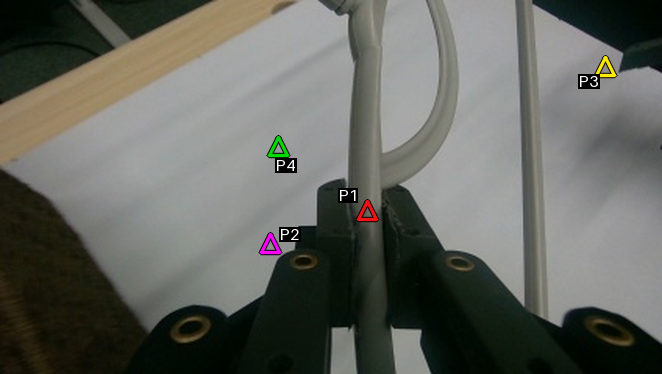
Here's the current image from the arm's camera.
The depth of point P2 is 29 cm.
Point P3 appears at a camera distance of 41 cm.
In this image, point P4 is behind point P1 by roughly 25 cm.
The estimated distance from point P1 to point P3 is 48 cm.
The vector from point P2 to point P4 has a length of 10 cm.
